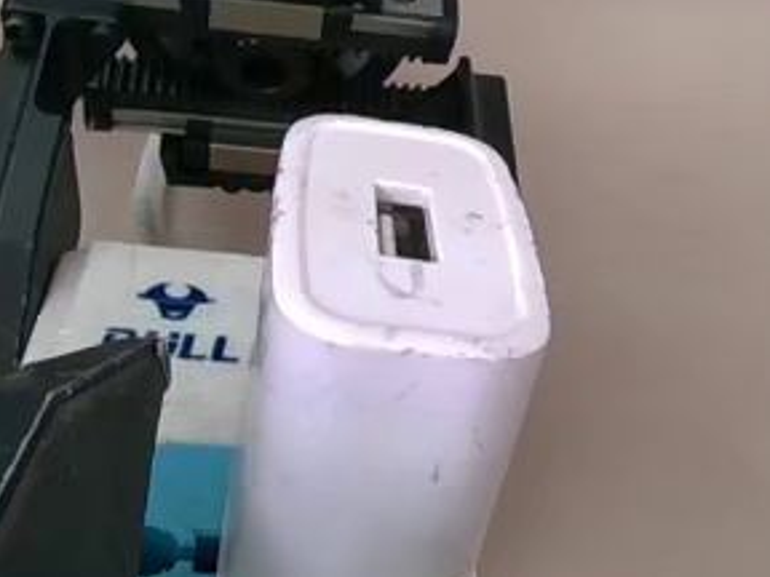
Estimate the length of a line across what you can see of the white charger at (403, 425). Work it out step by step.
Real size ≈ 2.4 cm
Edges: (250, 403), (515, 442)
Apparent size = sqrt((515 - 250)^2 + (442 - 403)^2) = 268 px
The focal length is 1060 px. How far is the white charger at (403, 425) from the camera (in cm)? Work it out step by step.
Depth = focal length * real size / apparent size = 1060 * 2.4 / 268 = 9.5 cm
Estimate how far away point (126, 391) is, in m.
0.088
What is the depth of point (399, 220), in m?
0.106
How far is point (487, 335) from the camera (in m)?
0.092
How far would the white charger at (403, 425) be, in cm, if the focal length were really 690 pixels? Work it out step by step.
Depth = focal length * real size / apparent size = 690 * 2.4 / 268 = 6.2 cm
